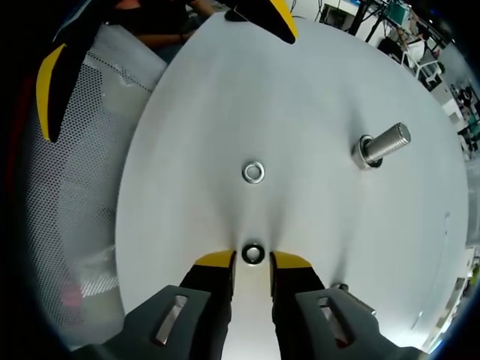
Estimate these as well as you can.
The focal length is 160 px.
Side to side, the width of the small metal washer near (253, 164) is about 2 cm.
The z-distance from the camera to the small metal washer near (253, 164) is 14 cm.
